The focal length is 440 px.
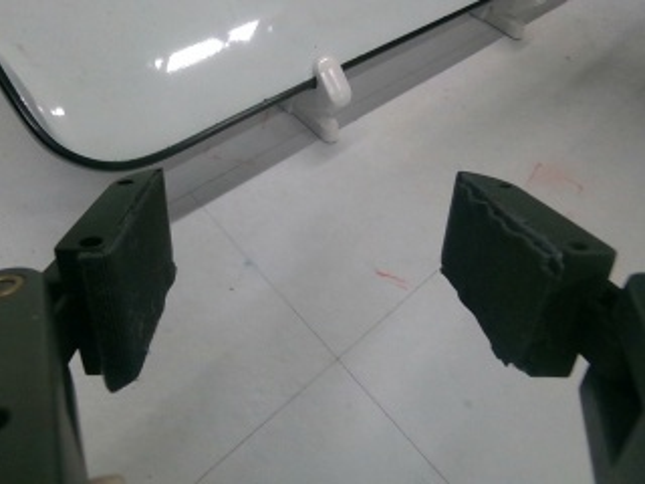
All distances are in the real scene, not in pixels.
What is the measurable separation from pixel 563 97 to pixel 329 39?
158mm

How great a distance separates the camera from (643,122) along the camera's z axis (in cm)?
26.9

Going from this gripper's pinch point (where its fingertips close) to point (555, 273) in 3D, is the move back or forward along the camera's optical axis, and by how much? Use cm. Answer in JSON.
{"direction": "back", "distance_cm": 2.9}

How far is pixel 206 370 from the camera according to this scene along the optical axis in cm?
14.5

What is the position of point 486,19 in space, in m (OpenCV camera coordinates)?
(0.108, -0.148, 0.299)

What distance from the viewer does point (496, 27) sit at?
11.79 inches

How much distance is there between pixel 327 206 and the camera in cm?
19.3

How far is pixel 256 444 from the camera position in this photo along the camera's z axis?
5.34 inches

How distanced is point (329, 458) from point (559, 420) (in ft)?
0.274

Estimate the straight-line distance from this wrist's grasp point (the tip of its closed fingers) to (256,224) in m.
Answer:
0.077

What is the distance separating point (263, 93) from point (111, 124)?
6.1 cm

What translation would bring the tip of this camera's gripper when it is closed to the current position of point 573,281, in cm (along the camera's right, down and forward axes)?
(4.8, 1.1, -2.9)

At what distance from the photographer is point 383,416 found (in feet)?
0.488

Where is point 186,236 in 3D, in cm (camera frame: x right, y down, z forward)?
(-5.5, -0.2, 17.2)

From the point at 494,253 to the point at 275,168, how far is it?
0.414ft

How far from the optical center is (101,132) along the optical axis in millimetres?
141

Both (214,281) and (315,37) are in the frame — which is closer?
(214,281)

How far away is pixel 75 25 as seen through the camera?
0.136 meters

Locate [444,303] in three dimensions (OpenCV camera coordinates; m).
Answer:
(0.048, 0.024, 0.178)

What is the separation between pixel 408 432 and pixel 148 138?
135 millimetres

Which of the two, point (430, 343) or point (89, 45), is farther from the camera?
point (430, 343)

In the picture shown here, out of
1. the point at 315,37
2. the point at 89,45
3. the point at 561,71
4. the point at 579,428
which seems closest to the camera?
the point at 89,45

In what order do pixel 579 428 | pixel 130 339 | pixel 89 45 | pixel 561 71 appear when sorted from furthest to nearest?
pixel 561 71
pixel 579 428
pixel 89 45
pixel 130 339

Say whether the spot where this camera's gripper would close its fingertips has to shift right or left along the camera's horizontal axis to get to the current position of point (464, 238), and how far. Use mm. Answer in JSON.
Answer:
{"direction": "right", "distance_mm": 38}

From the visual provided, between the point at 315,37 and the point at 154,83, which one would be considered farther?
the point at 315,37

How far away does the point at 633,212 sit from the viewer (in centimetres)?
22.6

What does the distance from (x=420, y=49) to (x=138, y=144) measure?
19.3 centimetres
